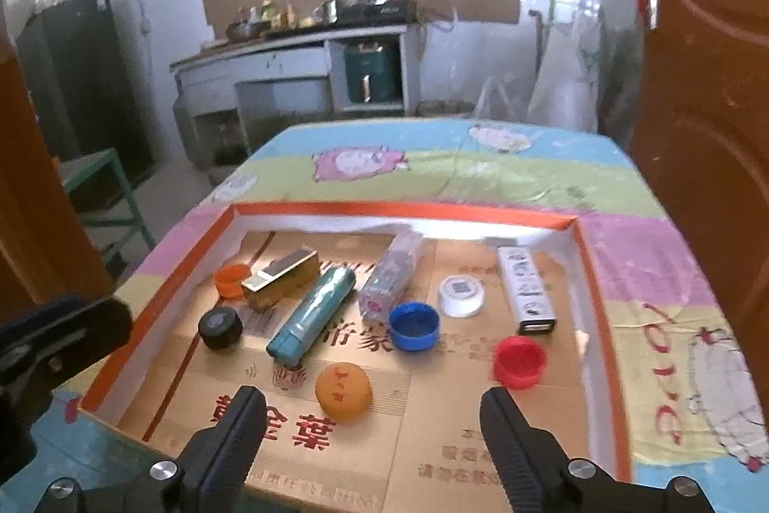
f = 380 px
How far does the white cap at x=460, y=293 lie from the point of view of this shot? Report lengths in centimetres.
23.8 cm
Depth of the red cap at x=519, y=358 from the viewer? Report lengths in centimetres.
20.4 cm
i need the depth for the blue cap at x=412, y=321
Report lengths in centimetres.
23.3 cm
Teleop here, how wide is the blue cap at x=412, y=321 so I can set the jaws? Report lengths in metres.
0.030 m
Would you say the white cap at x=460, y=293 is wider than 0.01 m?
yep
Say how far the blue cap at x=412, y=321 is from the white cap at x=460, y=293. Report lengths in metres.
0.036 m
